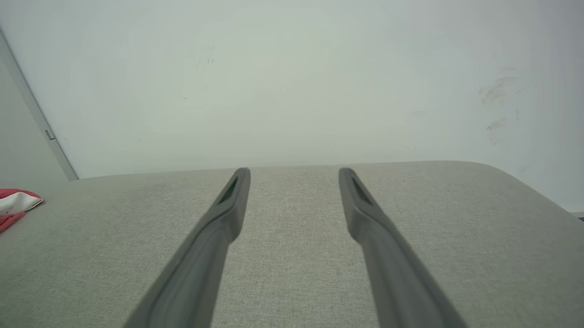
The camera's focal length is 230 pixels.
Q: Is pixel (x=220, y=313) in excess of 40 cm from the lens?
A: No
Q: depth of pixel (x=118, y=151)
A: About 75.5 cm
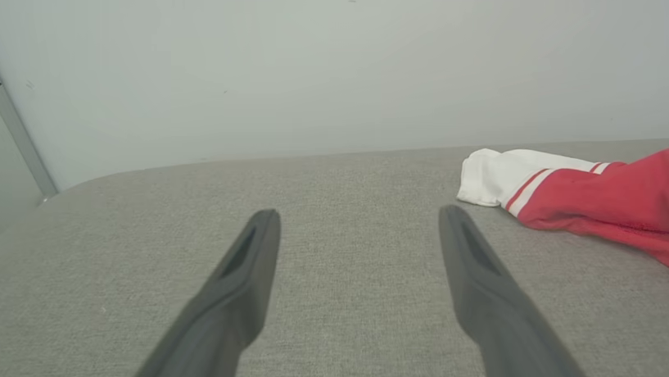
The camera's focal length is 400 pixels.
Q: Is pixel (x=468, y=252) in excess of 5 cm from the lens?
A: Yes
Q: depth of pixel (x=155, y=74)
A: About 63.7 cm
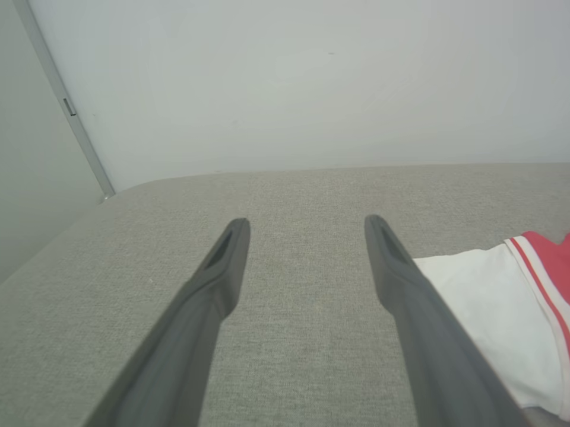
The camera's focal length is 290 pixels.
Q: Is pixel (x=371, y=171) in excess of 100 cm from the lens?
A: No
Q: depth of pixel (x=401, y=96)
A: About 53.9 cm
